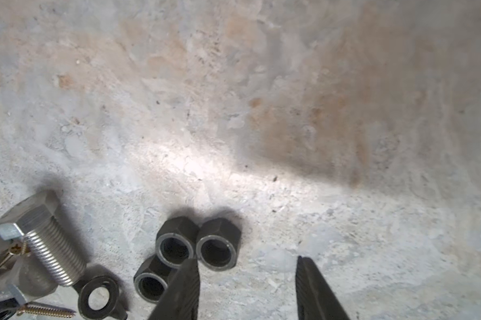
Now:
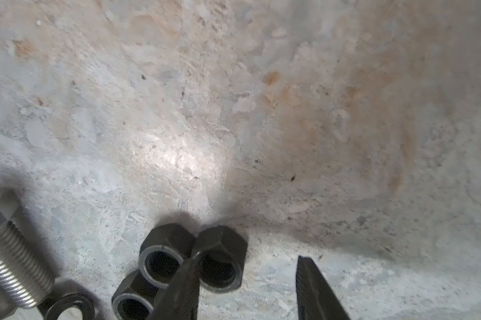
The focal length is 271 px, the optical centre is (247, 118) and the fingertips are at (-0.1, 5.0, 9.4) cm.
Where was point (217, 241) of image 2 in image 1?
[217, 230]
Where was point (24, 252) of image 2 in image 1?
[63, 241]
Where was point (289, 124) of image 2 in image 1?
[270, 137]
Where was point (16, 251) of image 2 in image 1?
[57, 240]
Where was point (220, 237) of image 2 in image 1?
[219, 227]
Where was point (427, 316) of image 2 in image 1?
[388, 290]
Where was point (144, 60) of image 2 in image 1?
[158, 89]
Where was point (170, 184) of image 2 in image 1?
[179, 185]
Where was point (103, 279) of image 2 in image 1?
[125, 263]
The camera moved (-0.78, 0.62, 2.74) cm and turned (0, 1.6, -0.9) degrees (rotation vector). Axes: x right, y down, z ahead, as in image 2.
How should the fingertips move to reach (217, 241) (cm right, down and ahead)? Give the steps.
Same point in image 1: (217, 230)
Lens distortion: small, but non-square pixels can throw off triangulation
Depth by eye ≈ 10.4 cm
Right of the camera ≈ -1.1 cm
Down from the camera ≈ 4.4 cm
From the fingertips = (right, down, depth) - fingertips = (-1.1, 4.4, 10.4) - (-0.1, 5.0, 9.4) = (-1.0, -0.6, 1.0) cm
Between the fingers? maybe
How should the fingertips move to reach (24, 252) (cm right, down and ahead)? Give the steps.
Same point in image 1: (63, 241)
Lens distortion: small
Corrected for the turn = (63, 241) rotated by (0, -1.6, 0.9) degrees = (50, 240)
Disparity in x = 50 - 24 = 26 px
Pixels from centre = 50 - 247 = -197 px
Depth = (focal length · move right - pixels from centre · move ahead) / disparity = (271 · (-0.78) - (-197) · 2.74) / 26 = (-211.38 - (-539.78)) / 26 = 328.4 / 26 = 12.6 cm
Right of the camera ≈ -10.4 cm
Down from the camera ≈ 5.8 cm
From the fingertips = (right, down, depth) - fingertips = (-10.4, 5.8, 12.6) - (-0.1, 5.0, 9.4) = (-10.3, 0.8, 3.2) cm
Between the fingers? no
